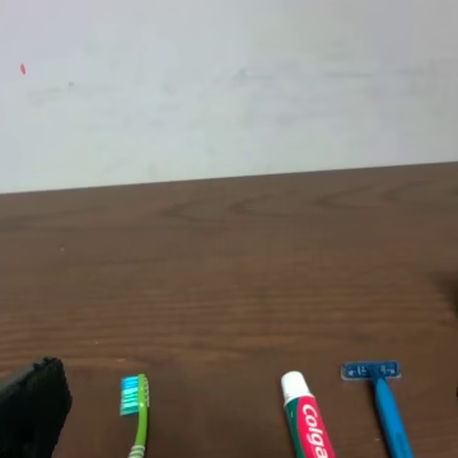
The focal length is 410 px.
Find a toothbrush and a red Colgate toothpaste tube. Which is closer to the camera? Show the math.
Toothbrush: at (132, 383), depth ≈ 29.4 cm
Red Colgate toothpaste tube: at (299, 424), depth ≈ 25.3 cm
Depths: 25.3 < 29.4
Closer to the camera: red Colgate toothpaste tube
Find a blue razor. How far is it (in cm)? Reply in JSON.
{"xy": [375, 370], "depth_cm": 29.3}
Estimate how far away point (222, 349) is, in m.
0.329
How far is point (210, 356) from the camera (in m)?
0.322
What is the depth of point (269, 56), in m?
0.526
